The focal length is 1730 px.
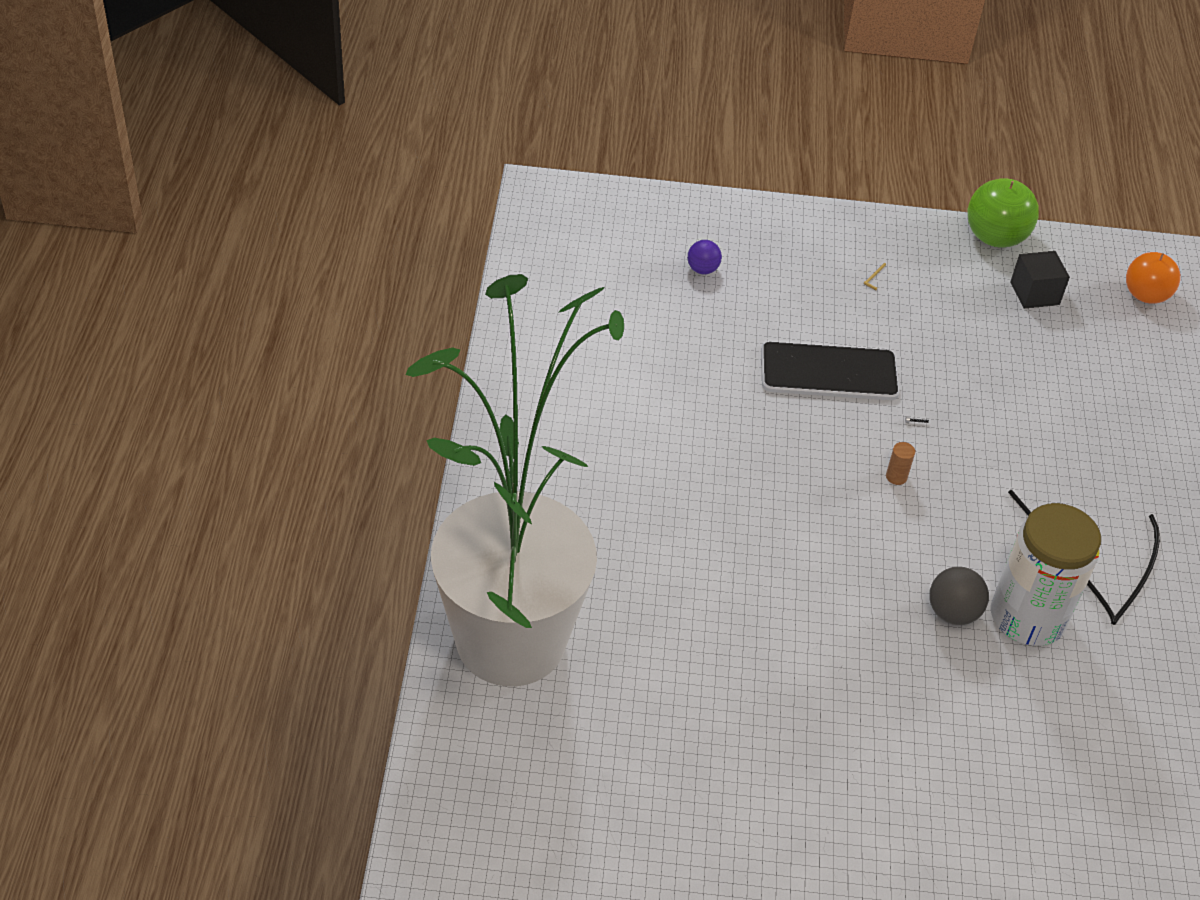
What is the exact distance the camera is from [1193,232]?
123.96 inches

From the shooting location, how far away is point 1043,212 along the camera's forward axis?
10.368ft

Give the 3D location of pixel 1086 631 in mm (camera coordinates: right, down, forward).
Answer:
(476, 177, 1695)

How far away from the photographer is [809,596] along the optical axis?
1703 mm

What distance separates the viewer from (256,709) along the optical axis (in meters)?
2.371

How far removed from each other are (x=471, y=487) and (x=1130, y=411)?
0.727 m

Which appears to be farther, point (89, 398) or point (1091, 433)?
point (89, 398)

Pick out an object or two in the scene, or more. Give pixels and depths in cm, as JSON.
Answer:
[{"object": "jar", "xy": [1046, 574], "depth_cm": 159.3}, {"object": "phone", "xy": [829, 370], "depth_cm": 189.7}]

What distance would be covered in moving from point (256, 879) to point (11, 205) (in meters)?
1.344

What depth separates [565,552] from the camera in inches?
61.10

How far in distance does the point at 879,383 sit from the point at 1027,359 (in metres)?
0.183

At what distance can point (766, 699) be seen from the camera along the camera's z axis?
1.621 meters

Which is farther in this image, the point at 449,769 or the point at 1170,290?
the point at 1170,290

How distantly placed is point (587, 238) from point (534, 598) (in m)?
0.636

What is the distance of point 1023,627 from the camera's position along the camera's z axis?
1657 millimetres

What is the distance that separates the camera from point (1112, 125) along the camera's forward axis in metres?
3.343

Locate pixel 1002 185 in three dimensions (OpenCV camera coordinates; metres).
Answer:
(0.469, -0.308, 2.018)

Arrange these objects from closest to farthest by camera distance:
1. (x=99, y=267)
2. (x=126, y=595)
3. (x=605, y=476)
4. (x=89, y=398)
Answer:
(x=605, y=476)
(x=126, y=595)
(x=89, y=398)
(x=99, y=267)
